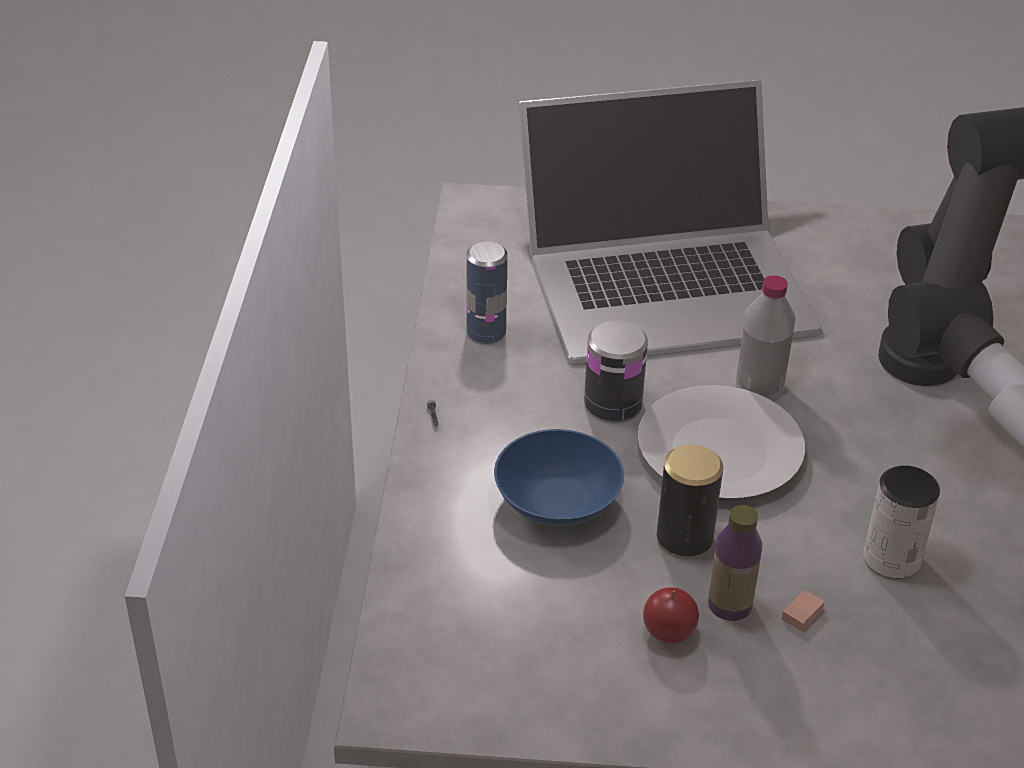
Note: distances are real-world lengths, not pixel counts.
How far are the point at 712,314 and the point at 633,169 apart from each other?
0.822ft

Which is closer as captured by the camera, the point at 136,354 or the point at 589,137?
the point at 589,137

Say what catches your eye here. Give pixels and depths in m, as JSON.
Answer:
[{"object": "laptop", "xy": [653, 214], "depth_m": 2.316}, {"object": "can", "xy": [689, 500], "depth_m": 1.811}]

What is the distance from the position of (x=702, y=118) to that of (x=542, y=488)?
65.3cm

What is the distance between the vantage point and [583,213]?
229.7cm

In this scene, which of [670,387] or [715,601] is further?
[670,387]

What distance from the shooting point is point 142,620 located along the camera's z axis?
154.3 cm

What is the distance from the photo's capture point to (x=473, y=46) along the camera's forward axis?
420.6 centimetres

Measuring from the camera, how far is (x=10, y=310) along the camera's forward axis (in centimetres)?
333.9

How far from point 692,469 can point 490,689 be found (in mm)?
330

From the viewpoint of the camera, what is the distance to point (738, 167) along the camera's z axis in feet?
7.63

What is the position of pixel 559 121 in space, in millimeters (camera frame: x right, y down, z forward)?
(66, -364, 2265)

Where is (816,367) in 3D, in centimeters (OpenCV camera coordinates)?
(39.9, -2.2, 213.8)

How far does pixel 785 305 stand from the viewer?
200.3 centimetres

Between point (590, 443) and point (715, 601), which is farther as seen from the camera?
point (590, 443)

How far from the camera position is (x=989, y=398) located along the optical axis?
2.10m

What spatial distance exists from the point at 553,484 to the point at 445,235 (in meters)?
0.54

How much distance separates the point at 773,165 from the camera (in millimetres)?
3804
